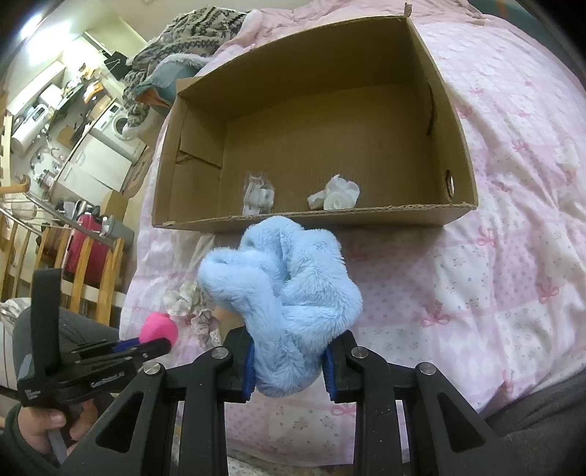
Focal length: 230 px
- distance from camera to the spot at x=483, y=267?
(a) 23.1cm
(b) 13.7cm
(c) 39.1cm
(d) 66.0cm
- b
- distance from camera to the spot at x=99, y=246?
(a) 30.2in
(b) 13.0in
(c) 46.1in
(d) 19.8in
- c
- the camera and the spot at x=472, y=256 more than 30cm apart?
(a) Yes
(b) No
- b
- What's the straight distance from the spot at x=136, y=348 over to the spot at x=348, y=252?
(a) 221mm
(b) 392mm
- a
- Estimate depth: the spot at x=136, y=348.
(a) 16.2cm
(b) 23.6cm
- a
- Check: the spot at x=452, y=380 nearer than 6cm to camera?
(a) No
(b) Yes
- a
